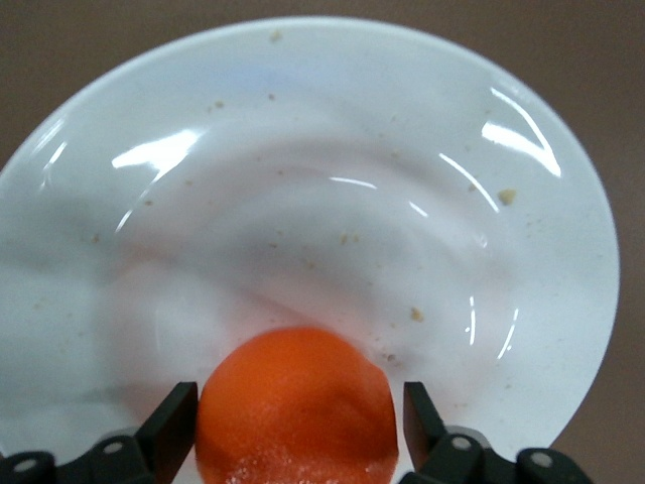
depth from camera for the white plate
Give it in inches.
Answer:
5.7 inches
